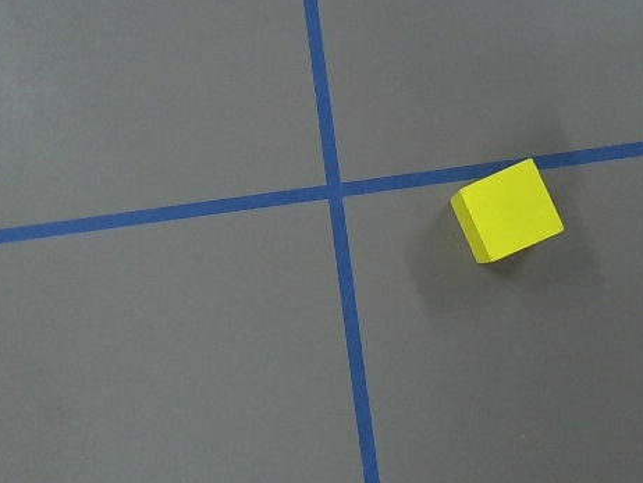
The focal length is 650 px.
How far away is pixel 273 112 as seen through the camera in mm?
467

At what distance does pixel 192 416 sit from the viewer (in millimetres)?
459

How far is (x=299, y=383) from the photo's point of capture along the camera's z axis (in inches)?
17.95

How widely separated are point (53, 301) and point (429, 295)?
0.875 feet

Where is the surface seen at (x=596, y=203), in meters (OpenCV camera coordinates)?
(0.194, -0.026, 0.449)

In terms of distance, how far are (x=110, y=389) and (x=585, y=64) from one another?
409 mm

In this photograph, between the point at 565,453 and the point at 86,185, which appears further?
the point at 86,185

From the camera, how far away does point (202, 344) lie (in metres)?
0.462

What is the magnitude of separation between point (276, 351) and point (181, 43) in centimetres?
23.4

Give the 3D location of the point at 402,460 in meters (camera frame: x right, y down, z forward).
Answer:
(0.056, 0.150, 0.449)

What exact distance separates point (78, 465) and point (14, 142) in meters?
0.235

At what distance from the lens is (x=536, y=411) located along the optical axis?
44.4 cm

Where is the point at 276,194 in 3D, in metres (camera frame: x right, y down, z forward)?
(-0.032, -0.034, 0.464)

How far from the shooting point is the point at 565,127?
45.3 centimetres

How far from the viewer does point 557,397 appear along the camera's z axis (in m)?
0.444

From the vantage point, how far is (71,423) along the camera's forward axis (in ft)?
1.525

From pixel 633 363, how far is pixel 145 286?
0.345m

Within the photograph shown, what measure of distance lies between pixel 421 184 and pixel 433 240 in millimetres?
41

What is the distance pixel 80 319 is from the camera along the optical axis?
1.536ft
